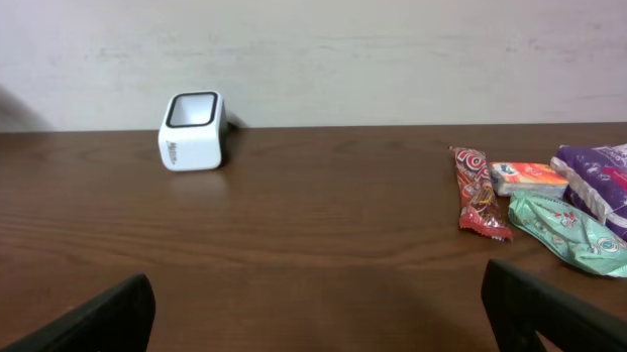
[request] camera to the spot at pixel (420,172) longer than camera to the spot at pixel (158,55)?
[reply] No.
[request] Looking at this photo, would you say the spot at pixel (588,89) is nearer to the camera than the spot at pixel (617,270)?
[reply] No.
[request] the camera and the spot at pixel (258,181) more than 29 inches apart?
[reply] No.
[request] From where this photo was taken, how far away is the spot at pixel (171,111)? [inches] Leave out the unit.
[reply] 19.5
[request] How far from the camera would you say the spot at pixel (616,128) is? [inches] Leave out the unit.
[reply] 22.0
